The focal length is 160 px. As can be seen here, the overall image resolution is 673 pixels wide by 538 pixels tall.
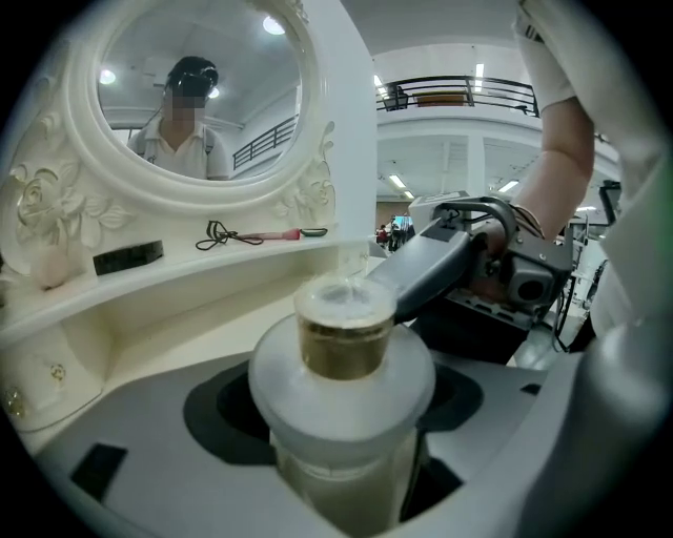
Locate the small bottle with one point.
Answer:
(342, 384)

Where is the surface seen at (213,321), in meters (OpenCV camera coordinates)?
(-0.155, 0.065, 0.165)

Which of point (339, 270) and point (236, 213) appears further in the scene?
point (339, 270)

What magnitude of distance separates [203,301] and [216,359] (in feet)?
0.40

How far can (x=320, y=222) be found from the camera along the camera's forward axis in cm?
40.2

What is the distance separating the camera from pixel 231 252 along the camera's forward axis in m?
0.14

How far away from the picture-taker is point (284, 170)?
279 millimetres

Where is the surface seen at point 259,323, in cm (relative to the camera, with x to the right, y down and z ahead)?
(-9.4, 6.4, 17.5)

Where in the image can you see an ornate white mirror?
[63,200]

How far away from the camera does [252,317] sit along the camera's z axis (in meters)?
0.18

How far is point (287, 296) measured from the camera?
245 millimetres

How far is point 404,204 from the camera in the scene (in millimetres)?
3690

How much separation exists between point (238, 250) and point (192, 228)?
102mm

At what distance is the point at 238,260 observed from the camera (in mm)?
145

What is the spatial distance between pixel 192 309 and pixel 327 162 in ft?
1.45

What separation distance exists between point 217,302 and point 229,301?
0.02 meters

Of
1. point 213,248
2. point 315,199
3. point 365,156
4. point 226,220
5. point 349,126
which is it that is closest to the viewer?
point 213,248

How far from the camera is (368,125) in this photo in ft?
2.00

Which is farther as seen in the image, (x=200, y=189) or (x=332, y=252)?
(x=332, y=252)
